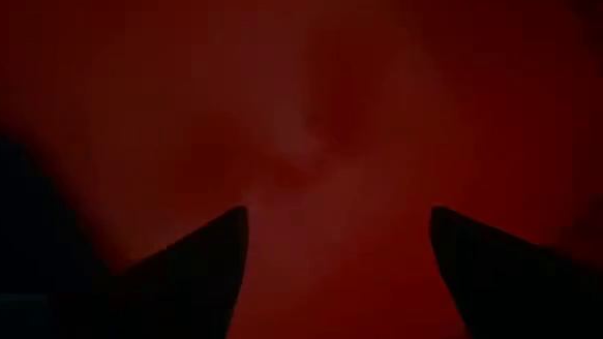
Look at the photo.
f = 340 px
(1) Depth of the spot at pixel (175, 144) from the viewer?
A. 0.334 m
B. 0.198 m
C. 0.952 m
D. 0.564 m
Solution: B.
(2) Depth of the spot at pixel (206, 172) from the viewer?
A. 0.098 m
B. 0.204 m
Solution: B.
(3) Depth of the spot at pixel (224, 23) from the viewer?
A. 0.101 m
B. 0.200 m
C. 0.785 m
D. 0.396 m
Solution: B.
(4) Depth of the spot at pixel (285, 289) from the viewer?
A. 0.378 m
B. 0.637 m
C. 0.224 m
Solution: C.
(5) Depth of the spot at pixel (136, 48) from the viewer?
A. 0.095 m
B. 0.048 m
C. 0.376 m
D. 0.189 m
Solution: D.
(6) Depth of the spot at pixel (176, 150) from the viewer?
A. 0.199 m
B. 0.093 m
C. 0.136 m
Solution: A.
